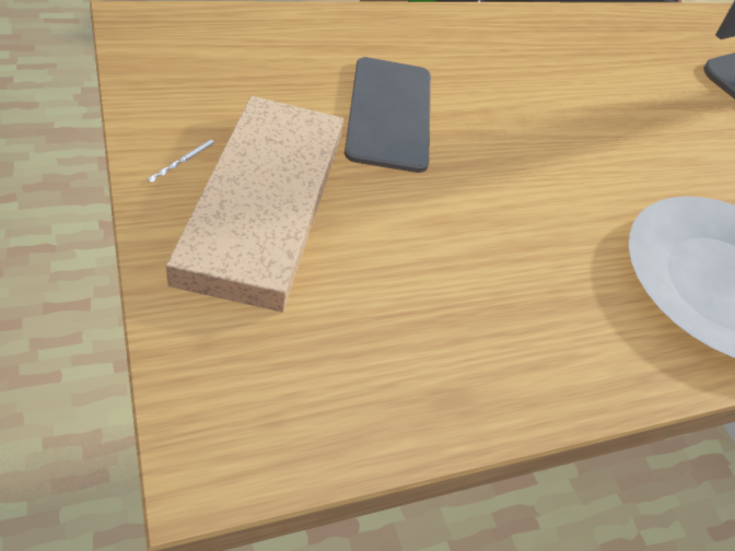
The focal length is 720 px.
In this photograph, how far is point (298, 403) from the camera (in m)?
0.464

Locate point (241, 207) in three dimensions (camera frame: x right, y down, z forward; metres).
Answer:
(-0.093, -0.050, 0.536)

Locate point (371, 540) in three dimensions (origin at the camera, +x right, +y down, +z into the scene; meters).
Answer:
(0.007, 0.467, 1.270)

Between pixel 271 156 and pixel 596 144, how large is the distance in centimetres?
32.3

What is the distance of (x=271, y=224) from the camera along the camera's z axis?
53.0 centimetres

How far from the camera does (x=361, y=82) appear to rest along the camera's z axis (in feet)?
2.249

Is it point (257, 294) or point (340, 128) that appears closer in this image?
point (257, 294)

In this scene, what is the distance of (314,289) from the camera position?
52.7 centimetres

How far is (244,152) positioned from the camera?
0.575 meters

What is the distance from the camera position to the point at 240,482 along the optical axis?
1.398ft

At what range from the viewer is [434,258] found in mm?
563

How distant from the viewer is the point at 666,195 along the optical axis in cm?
65.8

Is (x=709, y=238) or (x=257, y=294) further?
(x=709, y=238)

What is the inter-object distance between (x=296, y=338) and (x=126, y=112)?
26.9cm

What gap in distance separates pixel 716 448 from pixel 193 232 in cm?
136.4

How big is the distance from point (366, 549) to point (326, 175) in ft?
2.869
